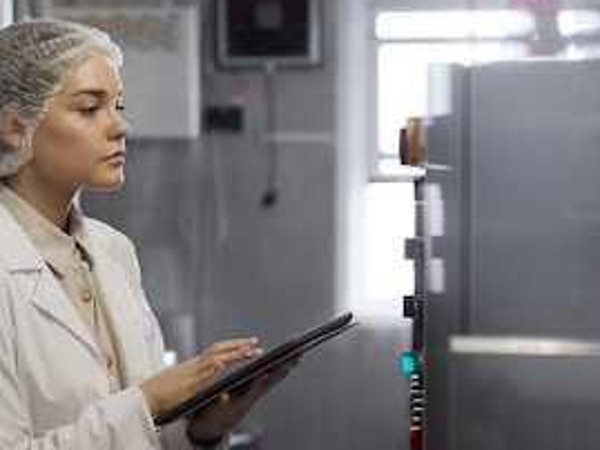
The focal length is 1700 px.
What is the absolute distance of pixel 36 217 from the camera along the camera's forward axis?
95.5 inches

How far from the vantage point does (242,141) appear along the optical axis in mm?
5985

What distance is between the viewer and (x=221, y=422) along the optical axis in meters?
2.37

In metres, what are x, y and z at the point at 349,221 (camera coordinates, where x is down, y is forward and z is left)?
(-0.01, 6.03, -0.17)

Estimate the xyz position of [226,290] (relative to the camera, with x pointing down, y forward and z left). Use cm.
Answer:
(23, 602, 26)

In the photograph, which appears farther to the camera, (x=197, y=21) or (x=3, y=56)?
(x=197, y=21)

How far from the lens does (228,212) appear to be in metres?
6.01

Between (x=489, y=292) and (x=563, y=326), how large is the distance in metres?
0.07

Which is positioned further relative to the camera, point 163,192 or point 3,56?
point 163,192

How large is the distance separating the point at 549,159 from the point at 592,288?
12 cm

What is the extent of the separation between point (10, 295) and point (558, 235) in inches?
38.8

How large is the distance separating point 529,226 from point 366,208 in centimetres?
453

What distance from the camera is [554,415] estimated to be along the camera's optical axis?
1513 mm

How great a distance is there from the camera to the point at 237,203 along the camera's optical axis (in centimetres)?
601

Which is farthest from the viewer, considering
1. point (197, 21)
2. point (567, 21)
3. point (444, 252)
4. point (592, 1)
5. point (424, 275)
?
point (197, 21)

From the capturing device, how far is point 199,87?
593 cm

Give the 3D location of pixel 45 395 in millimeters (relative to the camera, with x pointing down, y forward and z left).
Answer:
(232, 2297, 345)

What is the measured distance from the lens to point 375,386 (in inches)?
237

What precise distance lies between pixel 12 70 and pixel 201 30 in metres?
3.58

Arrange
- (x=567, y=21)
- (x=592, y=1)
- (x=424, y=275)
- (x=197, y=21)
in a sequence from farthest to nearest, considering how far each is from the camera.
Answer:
(x=197, y=21) > (x=567, y=21) > (x=424, y=275) > (x=592, y=1)

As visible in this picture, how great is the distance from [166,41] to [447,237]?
4.09 metres

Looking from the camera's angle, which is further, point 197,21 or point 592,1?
point 197,21

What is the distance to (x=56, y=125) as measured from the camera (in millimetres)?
2392
